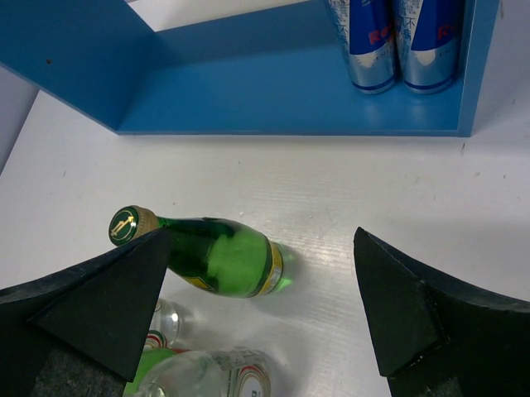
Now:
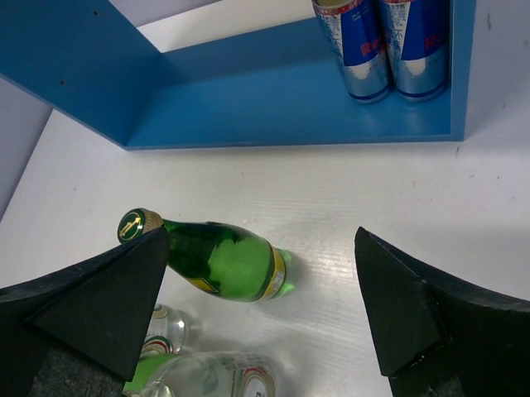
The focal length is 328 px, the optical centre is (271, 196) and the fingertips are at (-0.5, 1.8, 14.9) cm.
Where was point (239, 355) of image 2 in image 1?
[235, 352]
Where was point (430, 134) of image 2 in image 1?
[435, 129]
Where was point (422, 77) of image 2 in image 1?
[431, 68]
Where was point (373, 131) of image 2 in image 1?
[376, 123]
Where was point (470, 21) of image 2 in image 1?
[492, 12]
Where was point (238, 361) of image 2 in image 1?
[233, 360]
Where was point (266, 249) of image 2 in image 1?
[263, 245]
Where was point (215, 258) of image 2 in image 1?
[212, 256]
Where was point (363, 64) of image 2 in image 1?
[370, 52]
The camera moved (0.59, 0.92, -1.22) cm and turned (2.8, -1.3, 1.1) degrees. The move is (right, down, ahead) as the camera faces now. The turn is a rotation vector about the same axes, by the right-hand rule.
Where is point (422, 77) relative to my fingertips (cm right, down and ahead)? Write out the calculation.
Match in image 1: (431, 68)
Lens distortion: small
Without the rotation = (431, 68) rotated by (-2.8, 1.3, -1.1) degrees = (435, 82)
Shift in x = 435 - 422 = 13 px
Pixels from centre = 435 - 271 = 164 px
Depth = (focal length * move right - pixels from centre * move ahead) / shift = (328 * 0.59 - 164 * (-1.22)) / 13 = (193.52 - (-200.08)) / 13 = 393.6 / 13 = 30.3 cm
Right of the camera ~ 14.1 cm
Down from the camera ~ -11.2 cm
Offset = (right, down, depth) - fingertips = (14.1, -11.2, 30.3) - (-0.5, 1.8, 14.9) = (14.6, -13.0, 15.4) cm
Between the fingers? no
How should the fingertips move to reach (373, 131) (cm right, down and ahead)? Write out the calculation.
Match in image 1: (376, 123)
Lens distortion: small
Without the rotation = (376, 123) rotated by (-2.8, 1.3, -1.1) degrees = (382, 137)
Shift in x = 382 - 373 = 9 px, too small to triangulate
Estimated depth ~ 35.1 cm
Right of the camera = (x - centre x) * depth / focal length = (373 - 271) * 35.1 / 328 = 10.9 cm
Down from the camera = (y - centre y) * depth / focal length = (131 - 196) * 35.1 / 328 = -7.0 cm
Offset = (right, down, depth) - fingertips = (10.9, -7.0, 35.1) - (-0.5, 1.8, 14.9) = (11.4, -8.8, 20.2) cm
Between the fingers? no
